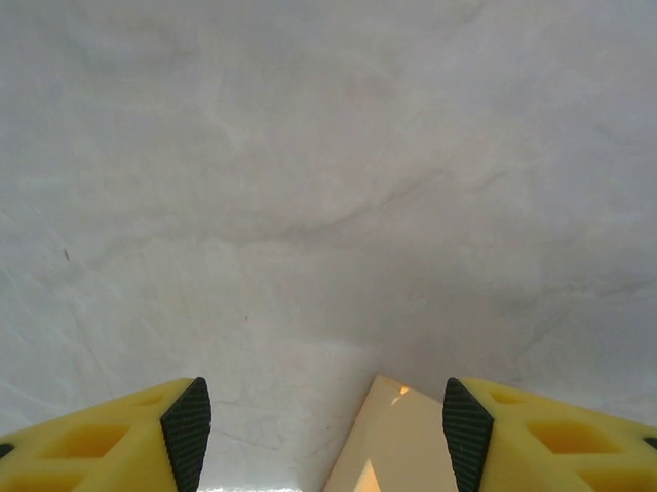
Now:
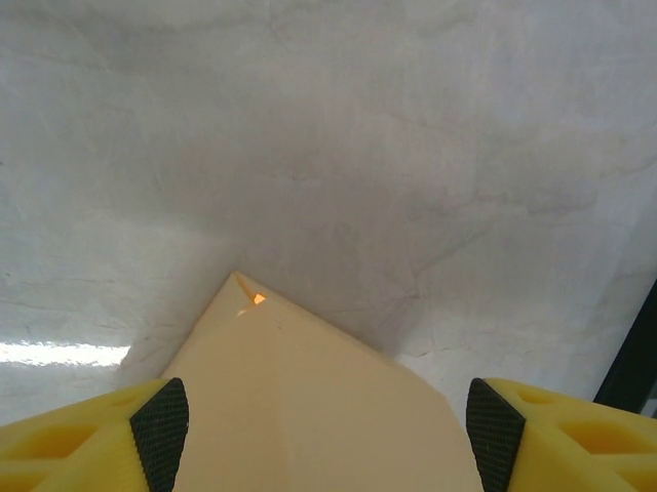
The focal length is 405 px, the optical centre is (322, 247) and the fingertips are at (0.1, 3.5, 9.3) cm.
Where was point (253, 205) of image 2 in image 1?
[384, 323]
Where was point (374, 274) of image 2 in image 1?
[480, 364]
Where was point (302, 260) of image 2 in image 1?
[424, 359]
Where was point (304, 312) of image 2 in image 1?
[433, 399]
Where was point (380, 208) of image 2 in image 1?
[473, 311]
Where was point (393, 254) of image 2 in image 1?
[492, 346]
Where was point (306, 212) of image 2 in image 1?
[421, 322]
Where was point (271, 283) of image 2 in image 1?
[404, 379]
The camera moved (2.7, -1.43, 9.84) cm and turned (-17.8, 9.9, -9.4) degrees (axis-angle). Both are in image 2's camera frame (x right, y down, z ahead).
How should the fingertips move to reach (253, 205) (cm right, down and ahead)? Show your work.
In image 1: (384, 323)
Lens distortion: small
Corrected for the turn = (384, 323) rotated by (17.8, -9.9, 9.4) degrees = (310, 199)
Disparity in x = 310 - 253 = 57 px
Pixels from centre = 310 - 322 = -12 px
Depth = (focal length * move right - pixels from centre * move ahead) / disparity = (405 * 2.7 - (-12) * 9.84) / 57 = (1093.5 - (-118.08)) / 57 = 1211.58 / 57 = 21.3 cm
Right of the camera = (x - centre x) * depth / focal length = (253 - 322) * 21.3 / 405 = -3.6 cm
Down from the camera = (y - centre y) * depth / focal length = (205 - 247) * 21.3 / 405 = -2.2 cm
Offset = (right, down, depth) - fingertips = (-3.6, -2.2, 21.3) - (0.1, 3.5, 9.3) = (-3.7, -5.7, 12.0) cm
Would the fingertips close on that exact spot? no
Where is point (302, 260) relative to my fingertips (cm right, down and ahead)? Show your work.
In image 1: (424, 359)
Lens distortion: small
Corrected for the turn = (424, 359) rotated by (17.8, -9.9, 9.4) degrees = (341, 238)
Disparity in x = 341 - 302 = 39 px
Pixels from centre = 341 - 322 = 19 px
Depth = (focal length * move right - pixels from centre * move ahead) / disparity = (405 * 2.7 - 19 * 9.84) / 39 = (1093.5 - 186.96) / 39 = 906.54 / 39 = 23.2 cm
Right of the camera = (x - centre x) * depth / focal length = (302 - 322) * 23.2 / 405 = -1.1 cm
Down from the camera = (y - centre y) * depth / focal length = (260 - 247) * 23.2 / 405 = 0.7 cm
Offset = (right, down, depth) - fingertips = (-1.1, 0.7, 23.2) - (0.1, 3.5, 9.3) = (-1.2, -2.8, 13.9) cm
Would the fingertips close on that exact spot? no
